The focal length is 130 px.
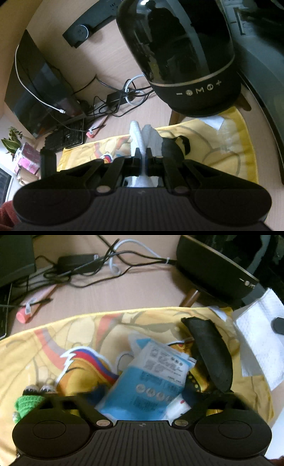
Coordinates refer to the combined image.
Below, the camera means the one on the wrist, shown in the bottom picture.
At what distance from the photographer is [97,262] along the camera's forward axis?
266 millimetres

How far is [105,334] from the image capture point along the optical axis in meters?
0.202

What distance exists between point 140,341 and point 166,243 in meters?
0.333

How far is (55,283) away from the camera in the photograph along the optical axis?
227 millimetres

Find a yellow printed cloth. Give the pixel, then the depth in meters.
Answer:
(53, 334), 0.182 meters

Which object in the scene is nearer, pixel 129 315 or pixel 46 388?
pixel 46 388

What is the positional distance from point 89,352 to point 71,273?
0.232 metres

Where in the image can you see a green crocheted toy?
[27, 402]

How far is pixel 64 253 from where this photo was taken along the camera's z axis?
0.775 ft

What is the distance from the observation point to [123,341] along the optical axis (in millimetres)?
201

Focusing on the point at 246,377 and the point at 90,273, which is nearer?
the point at 246,377

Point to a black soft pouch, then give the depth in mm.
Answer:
[211, 355], 181 mm

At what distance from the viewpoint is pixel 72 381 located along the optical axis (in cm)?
15.6

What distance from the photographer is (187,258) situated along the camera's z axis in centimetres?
20.5

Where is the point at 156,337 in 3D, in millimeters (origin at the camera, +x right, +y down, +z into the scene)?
(23, -26, 216)

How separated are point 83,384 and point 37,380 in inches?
3.01

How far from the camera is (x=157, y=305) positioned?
264mm

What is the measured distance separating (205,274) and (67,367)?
0.280m

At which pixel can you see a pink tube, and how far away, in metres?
[31,309], 0.182 metres

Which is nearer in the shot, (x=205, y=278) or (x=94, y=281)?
(x=205, y=278)

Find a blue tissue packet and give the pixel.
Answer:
[147,386]

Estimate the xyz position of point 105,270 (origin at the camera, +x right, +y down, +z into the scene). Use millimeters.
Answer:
(-98, -221, 296)
